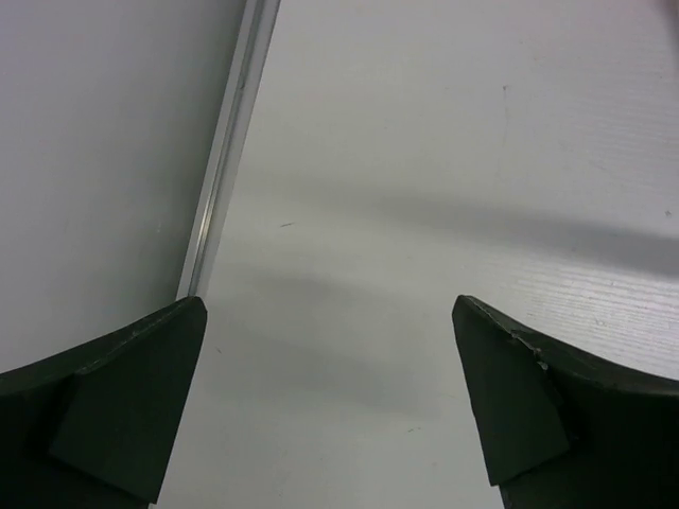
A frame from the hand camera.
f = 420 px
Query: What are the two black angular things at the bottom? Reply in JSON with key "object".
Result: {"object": "gripper fingers"}
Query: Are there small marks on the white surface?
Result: Yes, there are a few small dark marks on it.
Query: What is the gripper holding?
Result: Nothing, it's empty.
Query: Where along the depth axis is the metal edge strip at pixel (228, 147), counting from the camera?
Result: About 33.4 cm.
